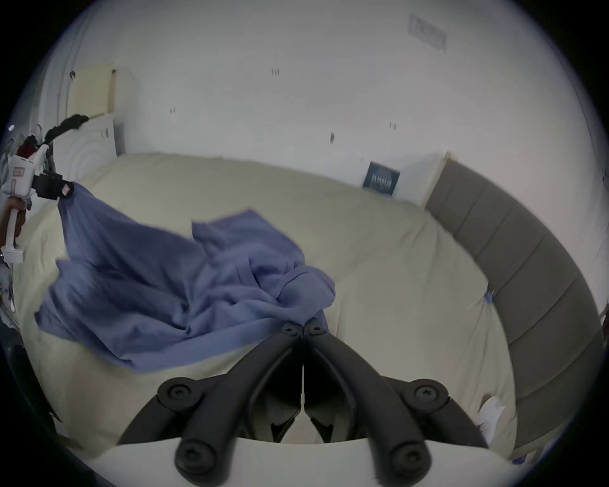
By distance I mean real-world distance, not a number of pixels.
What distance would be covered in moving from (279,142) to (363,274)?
789 millimetres

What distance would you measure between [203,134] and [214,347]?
3.579 feet

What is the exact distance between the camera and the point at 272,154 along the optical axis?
86.1 centimetres

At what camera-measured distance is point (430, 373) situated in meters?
0.197

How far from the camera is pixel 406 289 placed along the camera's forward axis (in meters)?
0.328

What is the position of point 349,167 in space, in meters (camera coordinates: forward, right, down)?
(0.865, 0.234, -0.396)

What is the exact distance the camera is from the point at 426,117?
0.622 m

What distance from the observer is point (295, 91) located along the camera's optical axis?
656 mm

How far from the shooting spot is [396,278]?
34.8cm

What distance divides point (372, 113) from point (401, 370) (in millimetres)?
965

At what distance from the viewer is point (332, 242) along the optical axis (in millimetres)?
406

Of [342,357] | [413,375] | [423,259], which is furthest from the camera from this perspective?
[423,259]

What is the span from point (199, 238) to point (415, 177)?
1026mm

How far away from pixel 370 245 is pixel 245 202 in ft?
1.144

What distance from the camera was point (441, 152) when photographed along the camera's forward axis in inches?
27.76

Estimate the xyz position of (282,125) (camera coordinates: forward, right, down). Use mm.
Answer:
(768, -110, -590)

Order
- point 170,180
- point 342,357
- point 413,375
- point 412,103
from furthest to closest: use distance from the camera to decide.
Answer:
point 412,103, point 170,180, point 413,375, point 342,357

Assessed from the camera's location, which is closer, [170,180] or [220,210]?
[220,210]

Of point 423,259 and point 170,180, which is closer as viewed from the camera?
point 423,259

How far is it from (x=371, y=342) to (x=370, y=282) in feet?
0.401

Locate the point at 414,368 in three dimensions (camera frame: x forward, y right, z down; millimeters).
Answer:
(206, 174, 198)

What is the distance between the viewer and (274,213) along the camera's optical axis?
1.504 feet
